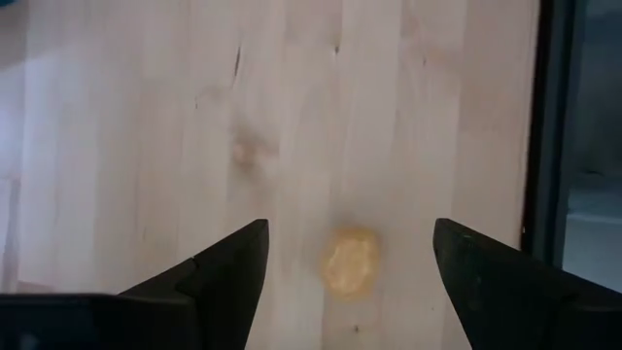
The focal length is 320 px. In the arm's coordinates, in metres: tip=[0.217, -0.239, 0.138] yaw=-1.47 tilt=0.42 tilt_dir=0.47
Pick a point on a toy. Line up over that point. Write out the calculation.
Toy: at (351, 262)
Where the gripper would land: (354, 211)
Error right in the picture ≈ -0.003 m
Error up in the picture ≈ -0.036 m
Picture right, in the arm's axes = (cos(yaw), sin(yaw)) = (cos(-1.47), sin(-1.47)) = (0.101, -0.995)
Picture up, in the arm's axes = (-sin(yaw), cos(yaw)) = (0.995, 0.101)
Move = error right × picture right + error up × picture up = -0.003 × (0.101, -0.995) + (-0.036) × (0.995, 0.101) = (-0.036, -0.001) m
New position = tip + move = (0.217, -0.239) + (-0.036, -0.001) = (0.181, -0.240) m
Distance to move = √((-0.036)² + (-0.001)²) = 0.036 m
Lined up to begin with (within 0.02 m)? 0.036 ≥ 0.02, so no
